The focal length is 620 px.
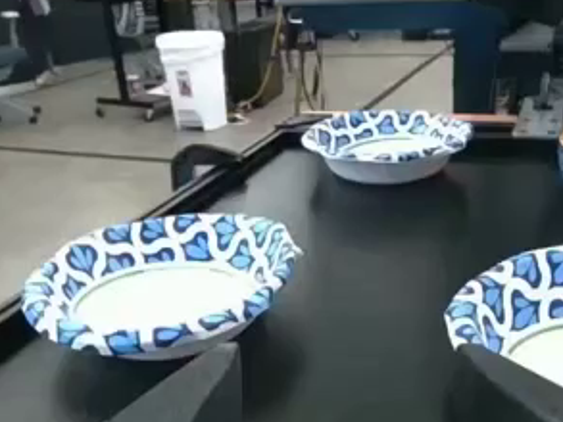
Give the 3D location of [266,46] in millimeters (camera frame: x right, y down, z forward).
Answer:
(-115, -1249, 4881)

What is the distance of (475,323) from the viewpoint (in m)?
0.347

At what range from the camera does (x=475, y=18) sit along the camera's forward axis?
1077 millimetres

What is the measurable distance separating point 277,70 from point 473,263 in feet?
15.515

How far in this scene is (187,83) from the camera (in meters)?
4.415

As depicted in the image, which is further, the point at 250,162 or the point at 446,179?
the point at 250,162

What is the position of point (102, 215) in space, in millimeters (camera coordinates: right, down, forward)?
(-882, 28, 3098)

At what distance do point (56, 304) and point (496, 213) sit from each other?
37.3 centimetres

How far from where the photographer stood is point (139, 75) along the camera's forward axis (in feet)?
18.193

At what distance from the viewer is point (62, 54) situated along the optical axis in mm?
5567

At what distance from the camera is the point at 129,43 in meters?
5.544

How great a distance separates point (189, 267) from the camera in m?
0.487

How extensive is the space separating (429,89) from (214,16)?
6.171ft

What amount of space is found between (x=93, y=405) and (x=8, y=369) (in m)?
0.080

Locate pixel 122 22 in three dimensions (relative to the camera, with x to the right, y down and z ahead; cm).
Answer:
(-132.5, -156.5, 532.7)

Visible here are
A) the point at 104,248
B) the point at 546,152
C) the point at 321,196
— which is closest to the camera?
the point at 104,248

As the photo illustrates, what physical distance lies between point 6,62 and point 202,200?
5.056 metres

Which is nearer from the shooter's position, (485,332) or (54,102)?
(485,332)

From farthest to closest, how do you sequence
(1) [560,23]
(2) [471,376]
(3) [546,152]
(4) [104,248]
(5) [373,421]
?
(3) [546,152], (1) [560,23], (4) [104,248], (5) [373,421], (2) [471,376]

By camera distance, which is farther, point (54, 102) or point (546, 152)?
point (54, 102)

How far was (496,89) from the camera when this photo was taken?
3.670 ft

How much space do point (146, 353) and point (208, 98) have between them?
167.00 inches

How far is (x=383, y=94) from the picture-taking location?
4.110 m
